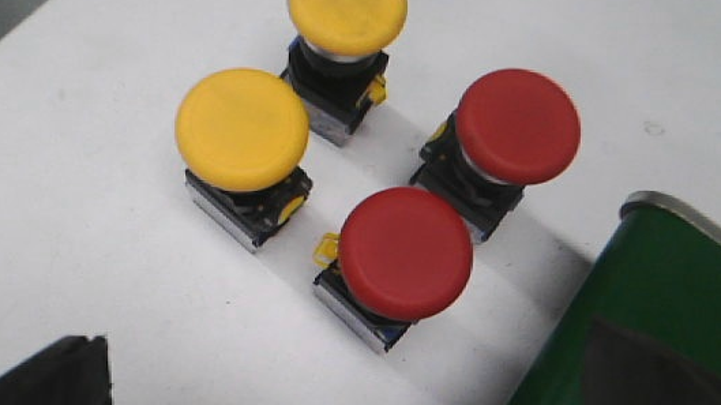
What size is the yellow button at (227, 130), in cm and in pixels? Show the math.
Real span ≈ 3.7 cm
Opposite edges: (176, 130), (307, 130)
Apparent span = 307 - 176 = 131 px
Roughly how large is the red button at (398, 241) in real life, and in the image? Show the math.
Real span ≈ 3.7 cm
Opposite edges: (375, 193), (434, 313)
Apparent span = sqrt((434 - 375)^2 + (313 - 193)^2) = 134 px
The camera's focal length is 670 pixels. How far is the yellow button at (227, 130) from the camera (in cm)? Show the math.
Distance = focal length * real span / apparent span = 670 * 3.7 / 131 = 18.9 cm
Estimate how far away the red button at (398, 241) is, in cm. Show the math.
Distance = focal length * real span / apparent span = 670 * 3.7 / 134 = 18.5 cm
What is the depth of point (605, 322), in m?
0.101
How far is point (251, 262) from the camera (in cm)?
25.3
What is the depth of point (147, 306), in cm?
24.4
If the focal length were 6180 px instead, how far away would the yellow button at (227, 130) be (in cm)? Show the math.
Distance = focal length * real span / apparent span = 6180 * 3.7 / 131 = 174.5 cm
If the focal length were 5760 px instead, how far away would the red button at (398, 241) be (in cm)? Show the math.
Distance = focal length * real span / apparent span = 5760 * 3.7 / 134 = 159.0 cm
